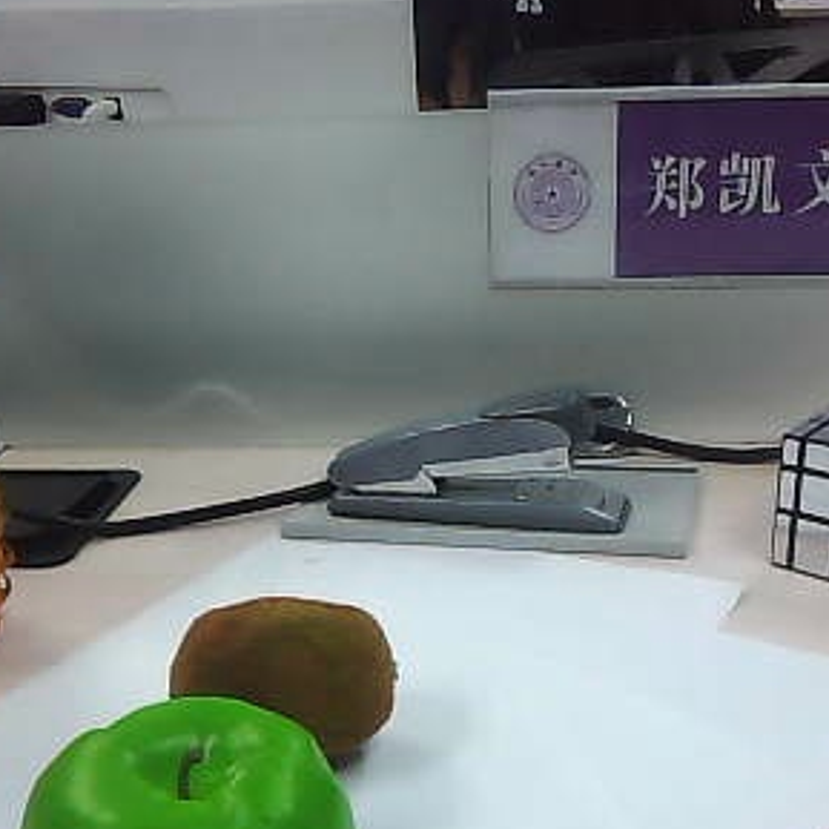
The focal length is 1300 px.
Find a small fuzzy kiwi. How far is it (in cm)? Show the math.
Position in the image: (285, 675)
Edge pixels: (192, 620), (390, 705)
Size in pixels = √((390 − 192)² + (705 − 620)²) = 215 px
True size ≈ 6.7 cm
Depth = focal length × true size ÷ size in pixels = 1300 × 6.7 ÷ 215 = 40.5 cm
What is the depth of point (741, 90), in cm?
58.1
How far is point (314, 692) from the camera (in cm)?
39.2
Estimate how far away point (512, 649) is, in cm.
48.3
